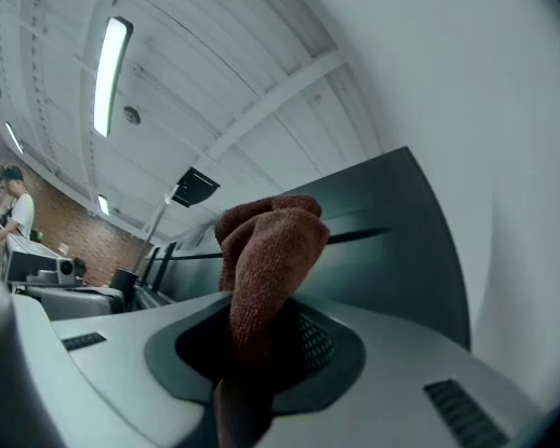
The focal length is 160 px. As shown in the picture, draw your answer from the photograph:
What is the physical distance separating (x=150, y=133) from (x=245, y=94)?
4.039 ft

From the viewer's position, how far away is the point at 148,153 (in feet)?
5.263

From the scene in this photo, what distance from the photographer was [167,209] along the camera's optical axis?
2886 millimetres

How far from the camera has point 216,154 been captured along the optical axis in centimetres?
147.7

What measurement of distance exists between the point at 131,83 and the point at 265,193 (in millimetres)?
1978

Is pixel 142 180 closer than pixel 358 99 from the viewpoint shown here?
No

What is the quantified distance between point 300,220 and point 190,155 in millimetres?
2035

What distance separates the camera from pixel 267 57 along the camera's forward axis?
0.801 meters

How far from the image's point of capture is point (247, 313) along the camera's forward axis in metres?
0.076

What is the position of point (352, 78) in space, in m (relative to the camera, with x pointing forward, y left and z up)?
(0.871, -0.558, 1.021)

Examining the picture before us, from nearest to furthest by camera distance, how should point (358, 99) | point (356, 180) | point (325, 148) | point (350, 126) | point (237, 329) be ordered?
point (237, 329) → point (356, 180) → point (358, 99) → point (350, 126) → point (325, 148)

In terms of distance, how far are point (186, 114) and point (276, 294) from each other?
1760 millimetres

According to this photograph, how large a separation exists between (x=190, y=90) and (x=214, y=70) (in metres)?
0.288

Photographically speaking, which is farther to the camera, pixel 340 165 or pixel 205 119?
pixel 340 165

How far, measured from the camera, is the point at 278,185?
1985 mm

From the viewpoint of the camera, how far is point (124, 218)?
3428 mm

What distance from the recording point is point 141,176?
2.001 metres

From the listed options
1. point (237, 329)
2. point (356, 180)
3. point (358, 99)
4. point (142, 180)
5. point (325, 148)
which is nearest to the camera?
point (237, 329)

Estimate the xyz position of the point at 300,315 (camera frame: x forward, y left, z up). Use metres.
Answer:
(0.078, -0.011, -0.046)

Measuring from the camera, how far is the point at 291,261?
0.277ft

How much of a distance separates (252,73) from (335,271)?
4.579 ft

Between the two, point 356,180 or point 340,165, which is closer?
point 356,180

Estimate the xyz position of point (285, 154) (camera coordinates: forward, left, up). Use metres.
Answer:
(1.571, -0.070, 0.701)
